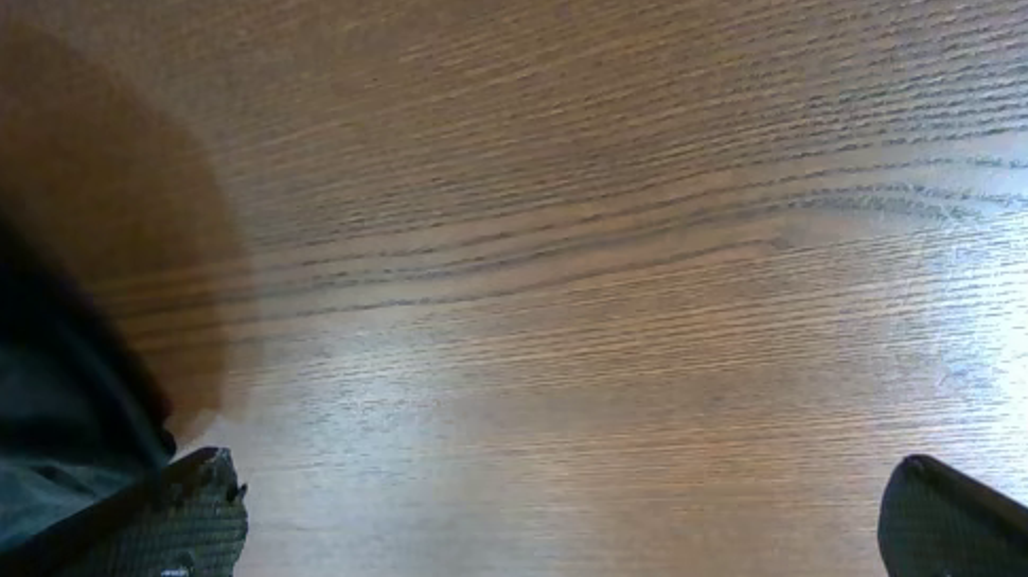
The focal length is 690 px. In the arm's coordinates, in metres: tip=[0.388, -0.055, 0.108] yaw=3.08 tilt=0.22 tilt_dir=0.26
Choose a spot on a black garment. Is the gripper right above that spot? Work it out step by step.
Black garment: pixel (28, 410)
Going straight down, the gripper lands at: (650, 163)
Gap right in the picture ≈ -0.239 m
Gap up in the picture ≈ -0.117 m
Picture right, in the arm's axes = (cos(yaw), sin(yaw)) = (cos(3.08), sin(3.08)) = (-0.998, 0.062)
Picture up, in the arm's axes = (-sin(yaw), cos(yaw)) = (-0.062, -0.998)
Move = gap right × picture right + gap up × picture up = -0.239 × (-0.998, 0.062) + (-0.117) × (-0.062, -0.998) = (0.246, 0.102) m
New position = tip + move = (0.388, -0.055) + (0.246, 0.102) = (0.634, 0.047) m
Length of the move = √(0.246² + 0.102²) = 0.266 m
Lined up (within 0.02 m)? 0.266 ≥ 0.02, so no
